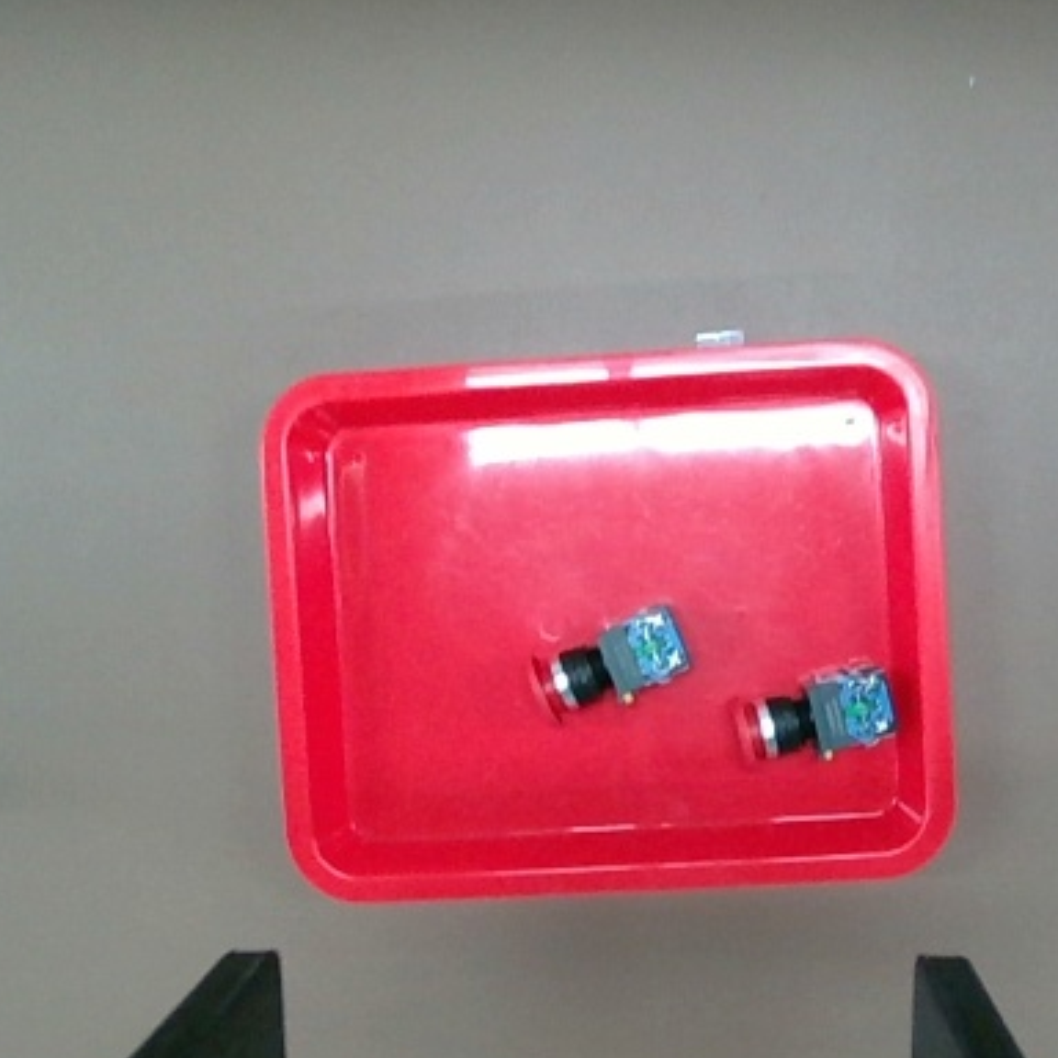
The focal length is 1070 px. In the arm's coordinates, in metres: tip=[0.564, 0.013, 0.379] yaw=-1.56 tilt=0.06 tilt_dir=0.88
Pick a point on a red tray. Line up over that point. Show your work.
Red tray: at (610, 858)
Spot straight below the gripper: (686, 665)
Offset right in the picture ≈ -0.040 m
Offset up in the picture ≈ -0.098 m
Picture right, in the arm's axes = (cos(yaw), sin(yaw)) = (cos(-1.56), sin(-1.56)) = (0.011, -1.000)
Picture up, in the arm's axes = (-sin(yaw), cos(yaw)) = (1.000, 0.011)
Move = offset right * picture right + offset up * picture up = -0.040 * (0.011, -1.000) + (-0.098) * (1.000, 0.011) = (-0.098, 0.039) m
Goal = tip + move = (0.564, 0.013) + (-0.098, 0.039) = (0.466, 0.052) m
Distance to move = sqrt((-0.098)^2 + 0.039^2) = 0.105 m
Already lined up (within 0.02 m)? 0.105 >= 0.02, so no
